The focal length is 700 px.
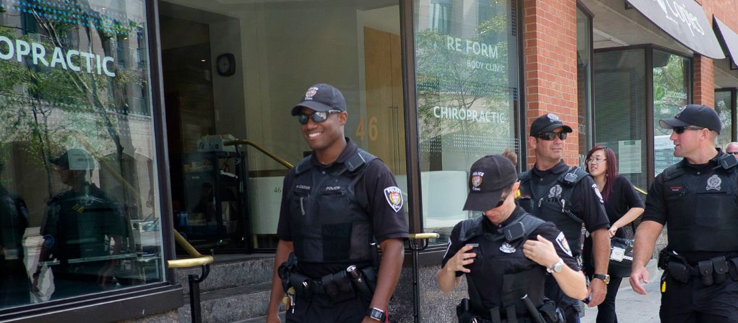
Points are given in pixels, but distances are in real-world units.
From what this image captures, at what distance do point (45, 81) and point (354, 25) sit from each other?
5137 millimetres

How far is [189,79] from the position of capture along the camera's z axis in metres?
9.38

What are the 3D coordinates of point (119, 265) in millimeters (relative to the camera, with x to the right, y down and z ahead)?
(-1365, 572, 3917)

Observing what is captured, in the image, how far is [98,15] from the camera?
3877 mm

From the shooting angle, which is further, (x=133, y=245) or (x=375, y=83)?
(x=375, y=83)

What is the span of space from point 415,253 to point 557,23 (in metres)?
3.23

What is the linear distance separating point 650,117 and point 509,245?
977 centimetres

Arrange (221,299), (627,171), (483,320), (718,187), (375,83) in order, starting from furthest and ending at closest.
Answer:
(627,171)
(375,83)
(221,299)
(718,187)
(483,320)

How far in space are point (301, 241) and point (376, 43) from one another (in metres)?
5.19

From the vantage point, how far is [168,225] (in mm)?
4037

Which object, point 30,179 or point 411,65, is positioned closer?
point 30,179

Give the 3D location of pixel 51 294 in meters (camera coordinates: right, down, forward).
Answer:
(-1.57, 0.66, 3.57)

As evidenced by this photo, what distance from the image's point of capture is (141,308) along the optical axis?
365 cm

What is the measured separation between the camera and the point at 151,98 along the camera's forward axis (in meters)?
4.04

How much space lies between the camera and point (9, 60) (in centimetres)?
348

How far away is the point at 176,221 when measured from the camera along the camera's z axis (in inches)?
296

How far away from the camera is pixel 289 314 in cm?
330

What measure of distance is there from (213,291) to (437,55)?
273 centimetres

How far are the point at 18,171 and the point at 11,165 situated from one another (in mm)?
44

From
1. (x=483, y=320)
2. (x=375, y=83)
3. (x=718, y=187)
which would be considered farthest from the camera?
(x=375, y=83)

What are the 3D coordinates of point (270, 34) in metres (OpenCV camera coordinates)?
(-1.22, -1.58, 8.86)

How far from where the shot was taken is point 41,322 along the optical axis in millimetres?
3220

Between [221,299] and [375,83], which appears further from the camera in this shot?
[375,83]
